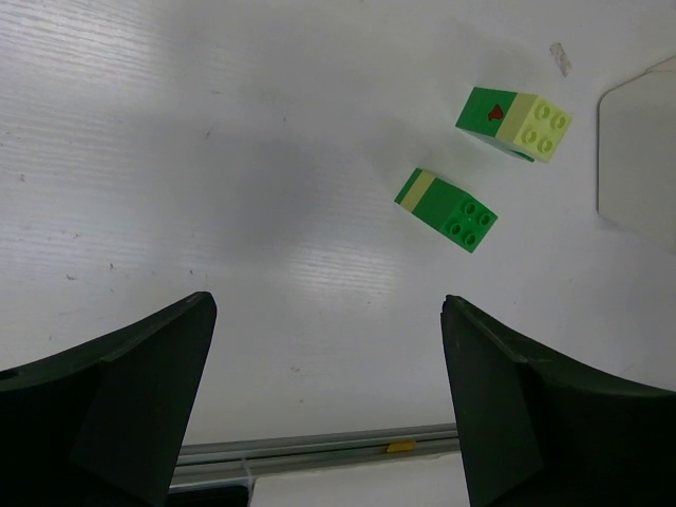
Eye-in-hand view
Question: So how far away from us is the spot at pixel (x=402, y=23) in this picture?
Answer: 274 mm

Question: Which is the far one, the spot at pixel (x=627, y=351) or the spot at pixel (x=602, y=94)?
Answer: The spot at pixel (x=627, y=351)

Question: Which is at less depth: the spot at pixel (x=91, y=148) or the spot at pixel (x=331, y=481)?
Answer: The spot at pixel (x=91, y=148)

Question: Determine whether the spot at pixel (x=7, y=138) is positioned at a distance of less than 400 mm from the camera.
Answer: Yes

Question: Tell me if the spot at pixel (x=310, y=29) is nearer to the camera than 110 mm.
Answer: No

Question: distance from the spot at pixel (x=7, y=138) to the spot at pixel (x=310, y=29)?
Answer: 186 mm

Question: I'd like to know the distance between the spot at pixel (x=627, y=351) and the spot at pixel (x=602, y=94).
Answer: 364 mm

